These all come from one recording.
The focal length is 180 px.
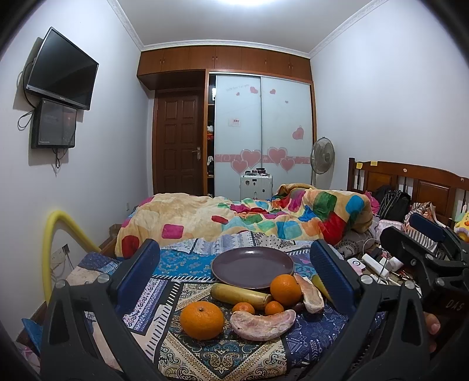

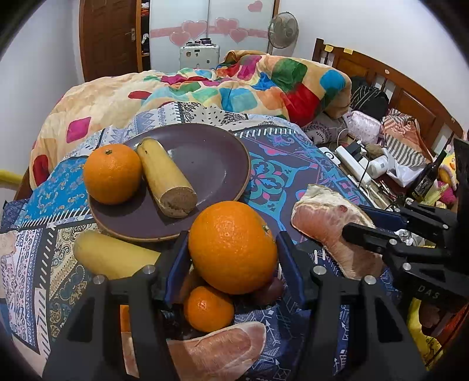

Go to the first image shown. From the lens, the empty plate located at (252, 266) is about 0.42 m away.
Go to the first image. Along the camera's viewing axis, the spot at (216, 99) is 2.17 m out.
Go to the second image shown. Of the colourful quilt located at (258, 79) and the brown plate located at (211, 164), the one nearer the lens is the brown plate.
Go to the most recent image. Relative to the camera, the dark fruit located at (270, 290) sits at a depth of 0.11 m.
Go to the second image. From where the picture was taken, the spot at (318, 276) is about 0.07 m away.
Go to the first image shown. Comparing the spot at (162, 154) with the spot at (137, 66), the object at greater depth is the spot at (162, 154).
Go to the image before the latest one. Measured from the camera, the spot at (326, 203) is 0.85 m away.
